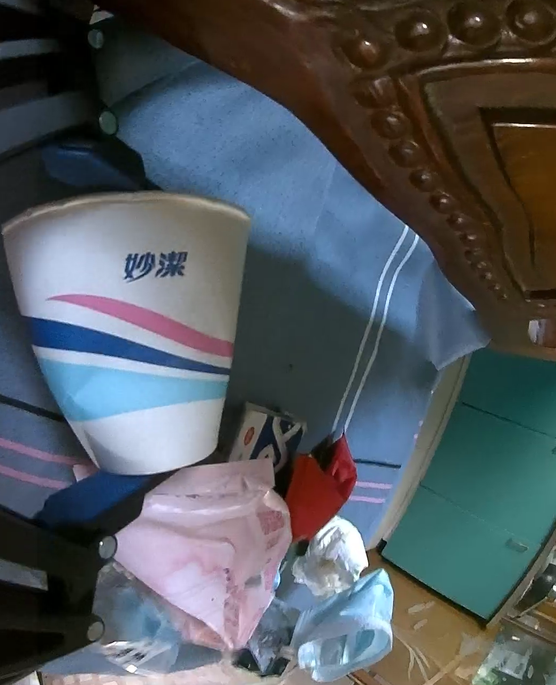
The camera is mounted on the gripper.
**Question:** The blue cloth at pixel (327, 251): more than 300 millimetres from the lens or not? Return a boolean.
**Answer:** false

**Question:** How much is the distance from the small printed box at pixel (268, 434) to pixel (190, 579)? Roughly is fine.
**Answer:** I get 78 millimetres.

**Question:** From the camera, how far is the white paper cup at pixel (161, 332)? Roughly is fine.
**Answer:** 94 millimetres or so.

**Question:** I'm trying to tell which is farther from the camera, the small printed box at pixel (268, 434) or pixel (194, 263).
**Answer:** The small printed box at pixel (268, 434) is further away.

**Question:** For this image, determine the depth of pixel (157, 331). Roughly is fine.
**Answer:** It's 93 millimetres away.

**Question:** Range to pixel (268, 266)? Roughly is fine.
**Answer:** Roughly 158 millimetres.

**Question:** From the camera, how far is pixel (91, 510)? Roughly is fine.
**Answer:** Estimated at 69 millimetres.

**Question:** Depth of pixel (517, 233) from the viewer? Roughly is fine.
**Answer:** 104 millimetres from the camera.

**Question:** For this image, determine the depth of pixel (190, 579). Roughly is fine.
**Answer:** 100 millimetres or so.

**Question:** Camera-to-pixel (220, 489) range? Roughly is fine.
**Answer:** Maybe 109 millimetres.

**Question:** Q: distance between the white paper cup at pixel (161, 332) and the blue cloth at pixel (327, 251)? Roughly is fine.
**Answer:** Best guess: 116 millimetres.

